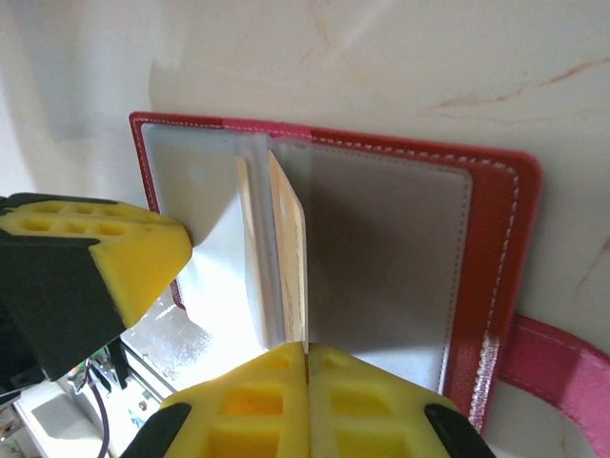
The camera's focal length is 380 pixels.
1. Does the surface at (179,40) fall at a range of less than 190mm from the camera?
yes
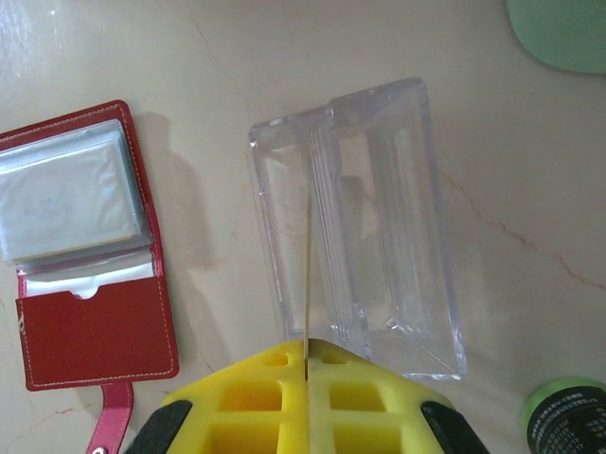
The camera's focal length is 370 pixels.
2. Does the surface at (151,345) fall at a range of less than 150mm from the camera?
no
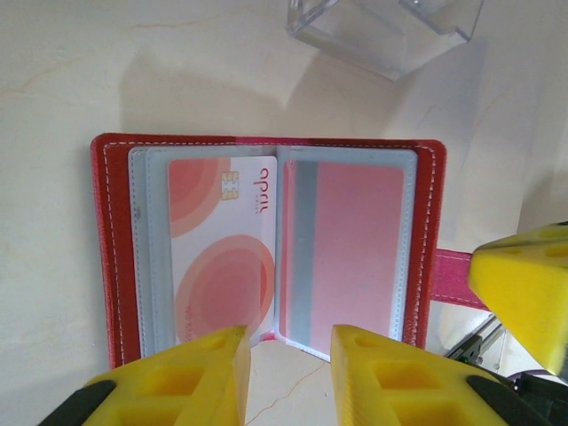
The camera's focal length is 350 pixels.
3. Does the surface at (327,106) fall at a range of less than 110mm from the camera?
no
